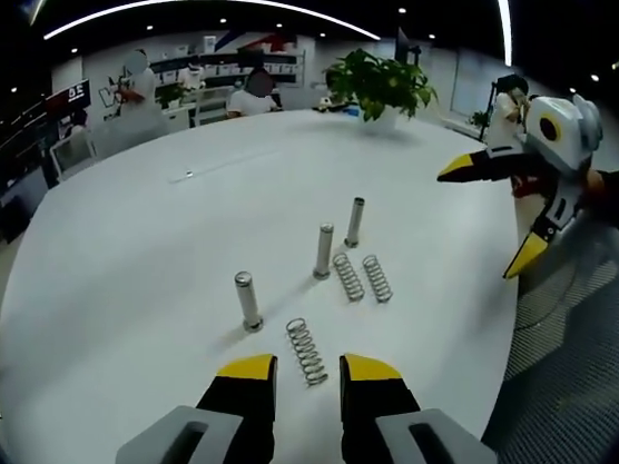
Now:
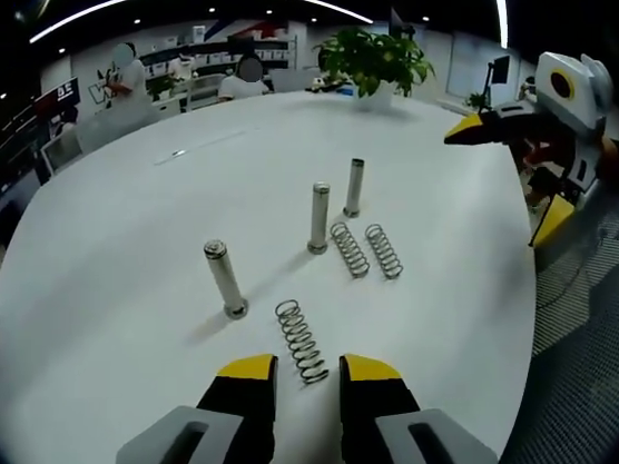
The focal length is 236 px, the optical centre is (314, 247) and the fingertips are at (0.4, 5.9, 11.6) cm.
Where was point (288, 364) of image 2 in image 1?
[296, 369]
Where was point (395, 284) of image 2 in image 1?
[386, 307]
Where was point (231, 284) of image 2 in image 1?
[252, 305]
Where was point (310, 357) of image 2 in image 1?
[313, 364]
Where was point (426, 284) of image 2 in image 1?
[413, 308]
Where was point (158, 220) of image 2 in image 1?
[175, 241]
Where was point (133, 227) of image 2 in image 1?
[149, 245]
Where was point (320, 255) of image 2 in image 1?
[323, 280]
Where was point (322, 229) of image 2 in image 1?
[326, 259]
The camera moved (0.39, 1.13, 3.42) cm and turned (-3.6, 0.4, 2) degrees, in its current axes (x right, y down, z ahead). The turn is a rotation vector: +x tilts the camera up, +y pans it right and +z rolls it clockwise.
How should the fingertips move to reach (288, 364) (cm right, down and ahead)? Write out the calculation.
Match in image 1: (296, 369)
Lens distortion: too large to triangulate
Estimated depth: about 12.6 cm
Right of the camera: about -1.5 cm
Down from the camera: about 6.9 cm
From the fingertips = (right, down, depth) - fingertips = (-1.5, 6.9, 12.6) - (0.4, 5.9, 11.6) = (-1.9, 1.0, 1.0) cm
Is that point where the fingertips would close? maybe
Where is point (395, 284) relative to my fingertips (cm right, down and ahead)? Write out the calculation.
Match in image 1: (386, 307)
Lens distortion: too large to triangulate
Estimated depth: about 17.4 cm
Right of the camera: about 6.3 cm
Down from the camera: about 2.9 cm
From the fingertips = (right, down, depth) - fingertips = (6.3, 2.9, 17.4) - (0.4, 5.9, 11.6) = (5.9, -3.0, 5.8) cm
Is that point where the fingertips would close? no
